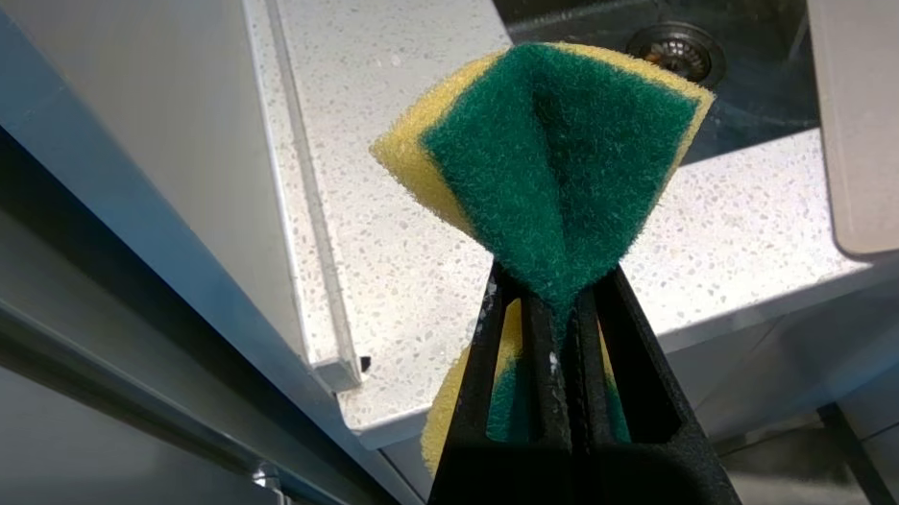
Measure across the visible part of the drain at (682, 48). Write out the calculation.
Physical size ≈ 11.3 cm
Edges: (640, 30), (724, 67)
Apparent size = √((724 - 640)² + (67 - 30)²) = 92 px
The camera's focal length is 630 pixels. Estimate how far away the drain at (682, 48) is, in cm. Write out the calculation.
Depth = focal length · physical size / apparent size = 630 · 11.3 / 92 = 77.4 cm
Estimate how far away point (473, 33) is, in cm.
45.1
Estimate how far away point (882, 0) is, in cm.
40.3
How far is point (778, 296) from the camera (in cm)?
34.8
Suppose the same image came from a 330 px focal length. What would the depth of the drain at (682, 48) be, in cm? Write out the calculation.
Depth = focal length · physical size / apparent size = 330 · 11.3 / 92 = 40.5 cm
